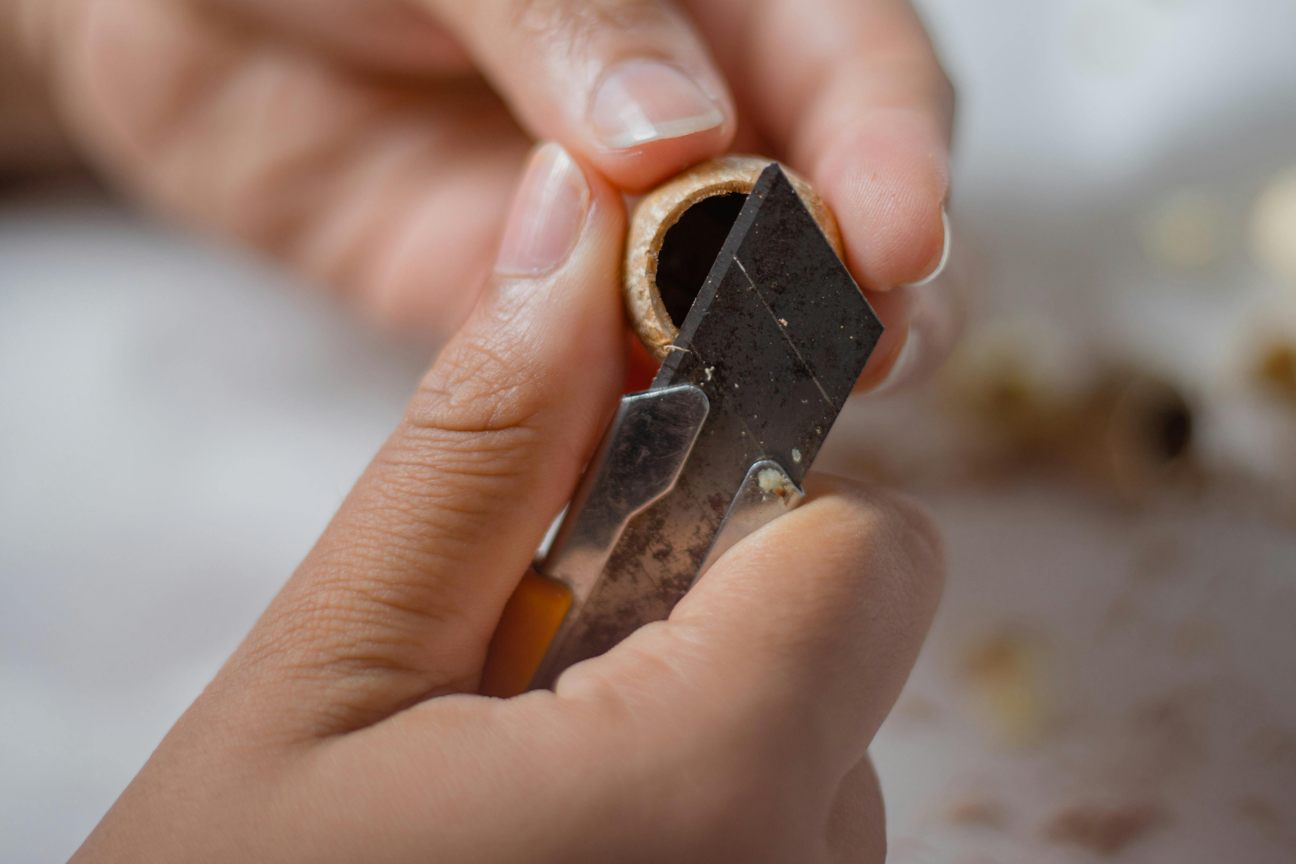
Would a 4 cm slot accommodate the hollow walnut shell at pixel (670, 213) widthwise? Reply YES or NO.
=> YES.
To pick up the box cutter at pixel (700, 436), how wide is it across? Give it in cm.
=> 2.3
